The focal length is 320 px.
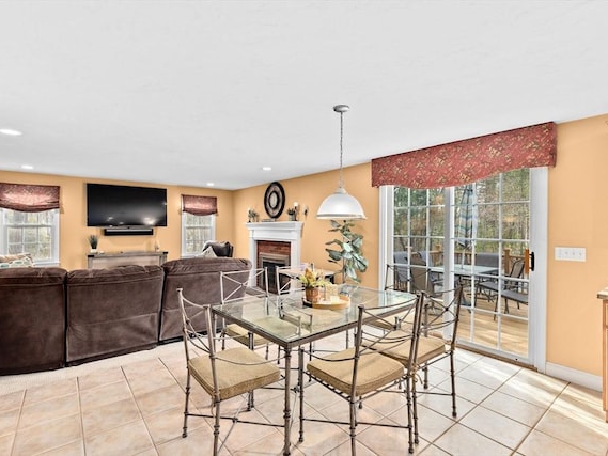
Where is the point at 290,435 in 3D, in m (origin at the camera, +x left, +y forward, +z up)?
(0.09, 2.05, -1.34)

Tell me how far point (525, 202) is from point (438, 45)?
7.39 feet

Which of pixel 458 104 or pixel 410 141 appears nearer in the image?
pixel 458 104

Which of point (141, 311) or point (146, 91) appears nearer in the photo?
point (146, 91)

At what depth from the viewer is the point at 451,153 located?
3.66 metres

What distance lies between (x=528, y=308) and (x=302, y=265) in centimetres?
313

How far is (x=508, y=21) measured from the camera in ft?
5.06

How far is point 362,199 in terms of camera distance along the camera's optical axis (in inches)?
189

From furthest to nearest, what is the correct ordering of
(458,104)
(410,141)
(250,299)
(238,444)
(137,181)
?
(137,181), (410,141), (250,299), (458,104), (238,444)

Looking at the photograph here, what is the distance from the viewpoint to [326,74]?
206 centimetres

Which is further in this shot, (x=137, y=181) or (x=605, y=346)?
(x=137, y=181)

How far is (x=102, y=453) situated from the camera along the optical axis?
6.26 ft

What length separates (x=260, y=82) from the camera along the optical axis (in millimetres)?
2183

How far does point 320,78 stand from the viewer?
212cm

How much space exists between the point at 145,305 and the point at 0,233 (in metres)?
4.36

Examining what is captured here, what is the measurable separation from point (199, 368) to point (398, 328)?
171 cm

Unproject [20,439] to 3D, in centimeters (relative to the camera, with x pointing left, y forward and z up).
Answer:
(184, 202, -137)

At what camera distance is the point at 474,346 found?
11.8 ft

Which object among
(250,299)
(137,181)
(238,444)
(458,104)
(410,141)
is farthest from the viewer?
(137,181)

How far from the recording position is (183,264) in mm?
3606

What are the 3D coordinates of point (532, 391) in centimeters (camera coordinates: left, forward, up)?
(-194, 273, -138)

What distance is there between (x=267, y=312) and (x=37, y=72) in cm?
227

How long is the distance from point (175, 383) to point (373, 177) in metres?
3.46
